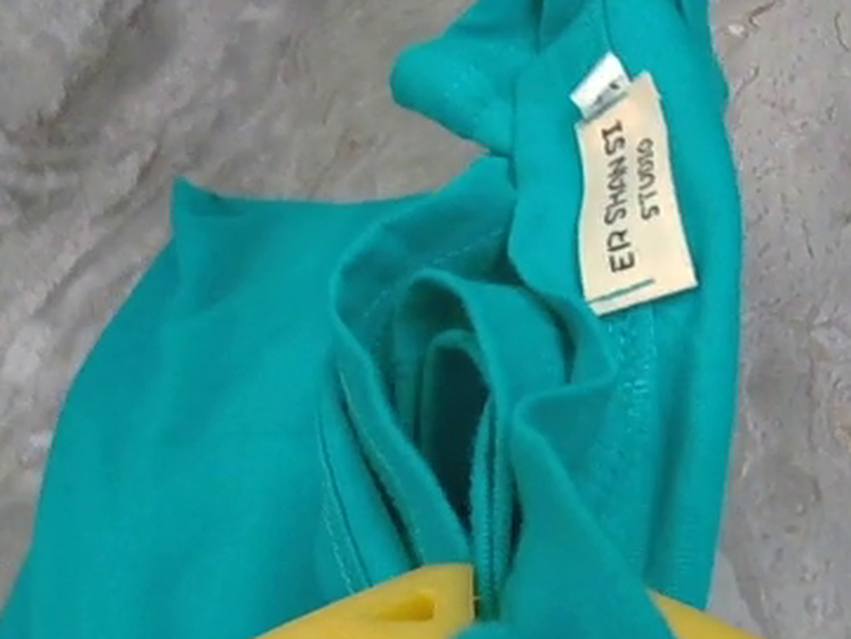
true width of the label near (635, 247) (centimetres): 1.3
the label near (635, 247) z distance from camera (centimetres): 13.0
